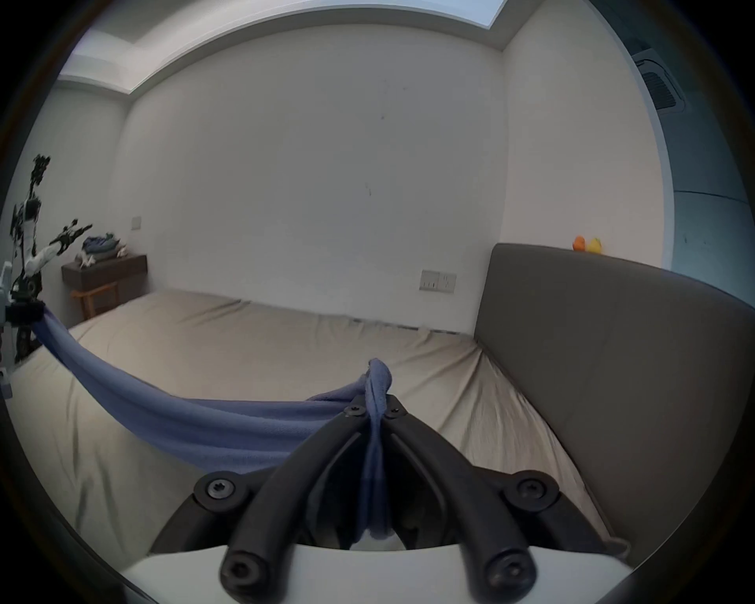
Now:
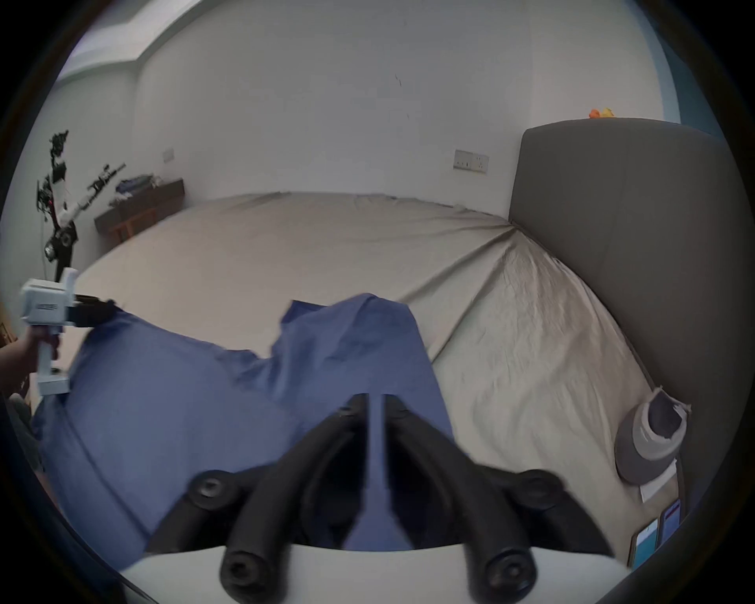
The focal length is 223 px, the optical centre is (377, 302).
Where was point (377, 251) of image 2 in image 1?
hidden
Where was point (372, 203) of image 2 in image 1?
[334, 333]
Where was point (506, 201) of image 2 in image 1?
[471, 320]
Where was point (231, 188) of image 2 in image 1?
[192, 282]
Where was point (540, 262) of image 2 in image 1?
[505, 412]
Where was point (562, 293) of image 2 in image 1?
[524, 456]
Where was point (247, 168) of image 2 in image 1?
[210, 265]
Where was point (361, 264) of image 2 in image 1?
hidden
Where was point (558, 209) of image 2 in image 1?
[527, 346]
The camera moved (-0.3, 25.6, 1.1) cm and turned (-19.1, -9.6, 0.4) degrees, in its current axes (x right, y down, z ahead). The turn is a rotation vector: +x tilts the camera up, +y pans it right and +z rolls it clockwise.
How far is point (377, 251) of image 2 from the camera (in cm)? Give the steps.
Match in image 1: hidden, so can't triangulate
Depth: about 49.2 cm
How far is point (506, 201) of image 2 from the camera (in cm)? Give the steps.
Match in image 1: (471, 320)
Lens distortion: too large to triangulate
Depth: about 96.8 cm
